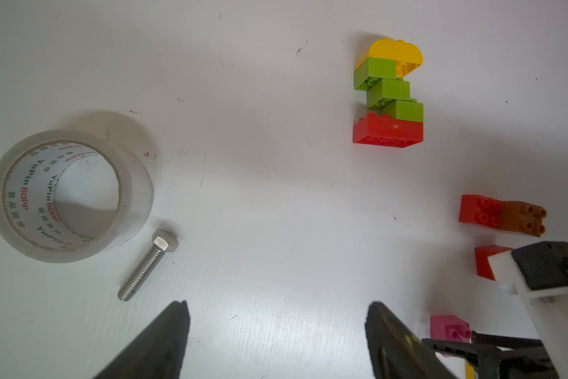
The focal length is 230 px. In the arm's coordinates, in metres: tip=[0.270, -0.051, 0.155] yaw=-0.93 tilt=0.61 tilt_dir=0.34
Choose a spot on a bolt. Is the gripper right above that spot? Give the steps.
Bolt: pixel (148, 263)
Where the gripper would land: (249, 251)
Gap right in the image ≈ -0.091 m
Gap up in the image ≈ -0.005 m
Image right, in the arm's axes = (cos(yaw), sin(yaw)) = (cos(-0.93), sin(-0.93)) = (0.598, -0.802)
Image up, in the arm's axes = (-sin(yaw), cos(yaw)) = (0.802, 0.598)
Move = gap right × image right + gap up × image up = -0.091 × (0.598, -0.802) + (-0.005) × (0.802, 0.598) = (-0.058, 0.070) m
Target = tip + move = (0.270, -0.051) + (-0.058, 0.070) = (0.212, 0.019) m
Distance to move = √((-0.058)² + 0.070²) = 0.091 m
Lined up (within 0.02 m)? 0.091 ≥ 0.02, so no
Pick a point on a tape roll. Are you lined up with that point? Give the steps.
Tape roll: pixel (69, 195)
Where the gripper would land: (249, 251)
Gap right in the image ≈ -0.167 m
Gap up in the image ≈ 0.054 m
Image right, in the arm's axes = (cos(yaw), sin(yaw)) = (cos(-0.93), sin(-0.93)) = (0.598, -0.802)
Image up, in the arm's axes = (-sin(yaw), cos(yaw)) = (0.802, 0.598)
Move = gap right × image right + gap up × image up = -0.167 × (0.598, -0.802) + 0.054 × (0.802, 0.598) = (-0.057, 0.166) m
Target = tip + move = (0.270, -0.051) + (-0.057, 0.166) = (0.213, 0.115) m
Distance to move = √((-0.057)² + 0.166²) = 0.176 m
Lined up (within 0.02 m)? 0.176 ≥ 0.02, so no
